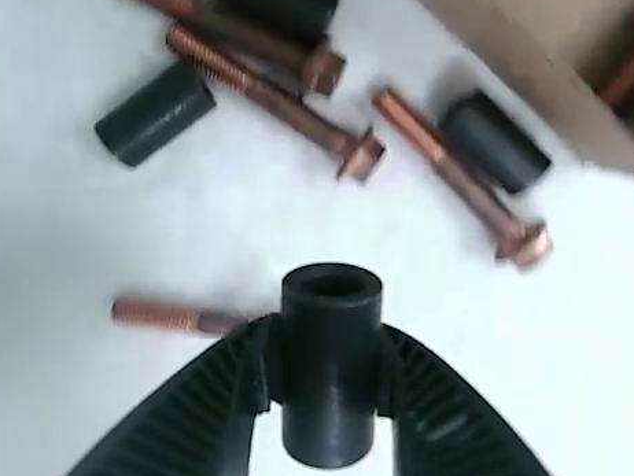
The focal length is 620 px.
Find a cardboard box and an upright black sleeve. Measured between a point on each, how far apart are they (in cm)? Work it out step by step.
Cardboard box: at (542, 18), depth: about 18.8 cm
Upright black sleeve: at (330, 366), depth: about 12.3 cm
Gap across the image: about 11.2 cm
Depth gap = 18.8 - 12.3 = 6.5 cm
Total distance = sqrt(gap across the image^2 + depth gap^2) = sqrt(11.2^2 + 6.5^2) = 12.9 cm
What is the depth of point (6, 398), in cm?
21.7
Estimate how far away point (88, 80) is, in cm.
19.3
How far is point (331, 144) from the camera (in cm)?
18.7
